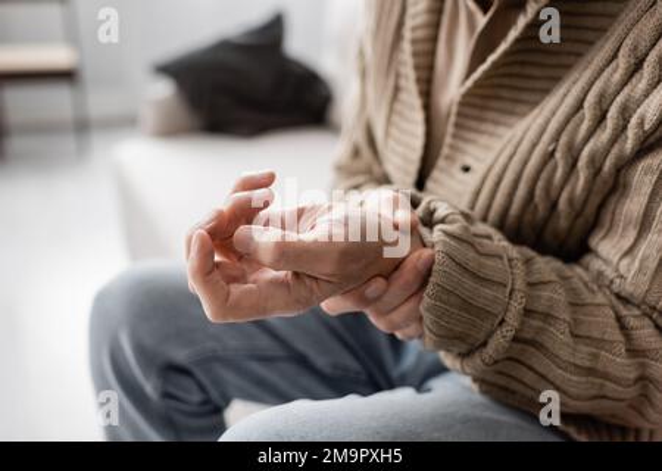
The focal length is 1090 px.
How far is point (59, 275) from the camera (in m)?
2.124
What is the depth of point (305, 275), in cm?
100.6
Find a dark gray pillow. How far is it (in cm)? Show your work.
Location: (249, 84)
Edges: (156, 68), (330, 96)
Size in pixels = √((330 - 156)² + (96 - 68)²) = 176 px
Physical size ≈ 35.8 cm
Distance = focal length · physical size / size in pixels = 1090 · 35.8 / 176 = 221.7 cm
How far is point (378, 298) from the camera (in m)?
1.043
